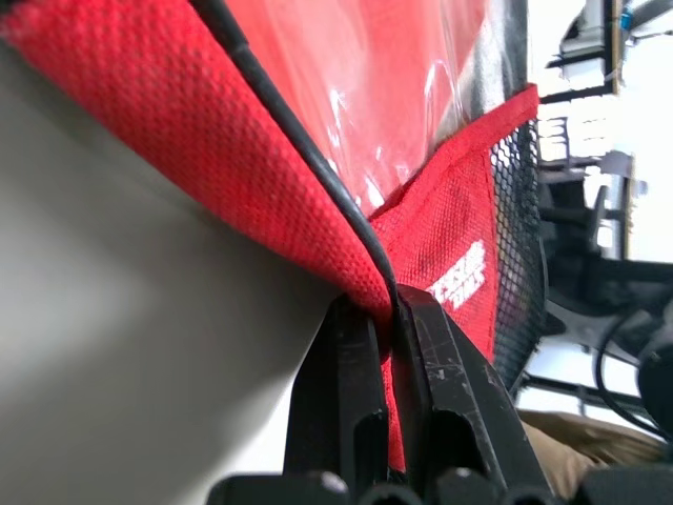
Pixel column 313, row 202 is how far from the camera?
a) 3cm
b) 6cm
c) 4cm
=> b)
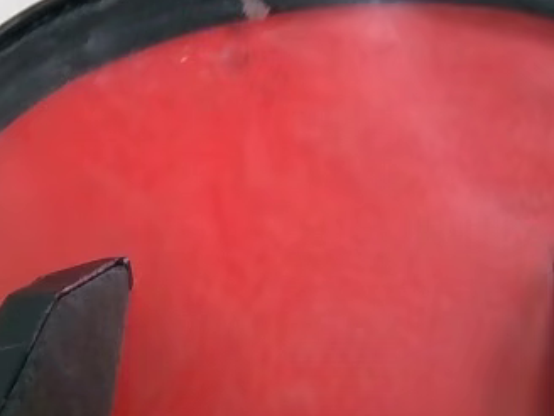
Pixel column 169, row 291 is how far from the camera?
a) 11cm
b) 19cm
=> a)
